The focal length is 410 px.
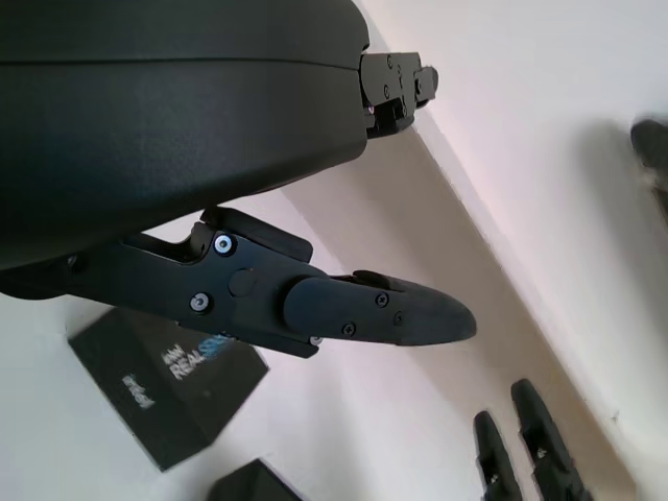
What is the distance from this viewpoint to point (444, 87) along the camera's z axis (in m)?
0.420

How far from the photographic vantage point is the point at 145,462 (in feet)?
0.664

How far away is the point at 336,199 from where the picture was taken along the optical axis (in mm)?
512

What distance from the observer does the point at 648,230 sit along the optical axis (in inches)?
18.00

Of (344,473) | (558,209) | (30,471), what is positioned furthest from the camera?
(558,209)

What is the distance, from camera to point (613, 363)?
493mm

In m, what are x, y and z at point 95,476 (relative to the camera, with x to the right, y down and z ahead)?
(-0.105, 0.102, 0.180)

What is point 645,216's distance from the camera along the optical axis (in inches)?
17.82

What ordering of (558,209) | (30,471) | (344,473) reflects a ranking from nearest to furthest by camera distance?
(30,471) → (344,473) → (558,209)

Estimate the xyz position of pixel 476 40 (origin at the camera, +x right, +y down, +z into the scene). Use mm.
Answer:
(143, -206, 404)

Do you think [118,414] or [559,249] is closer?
[118,414]

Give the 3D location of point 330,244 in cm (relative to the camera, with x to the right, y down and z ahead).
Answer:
(-0.3, -0.2, 53.0)

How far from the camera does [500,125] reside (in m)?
0.429

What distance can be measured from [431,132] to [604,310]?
29.6cm

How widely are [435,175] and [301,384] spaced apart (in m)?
0.256

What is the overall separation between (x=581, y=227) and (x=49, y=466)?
503 millimetres

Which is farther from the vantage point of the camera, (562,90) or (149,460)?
(562,90)

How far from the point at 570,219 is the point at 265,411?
1.257 feet

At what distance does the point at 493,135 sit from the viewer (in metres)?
0.432

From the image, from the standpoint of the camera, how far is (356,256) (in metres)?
0.536

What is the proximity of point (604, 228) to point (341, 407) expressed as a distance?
0.352 m

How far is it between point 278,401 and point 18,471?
0.168 m

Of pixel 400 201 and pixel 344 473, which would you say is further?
pixel 400 201
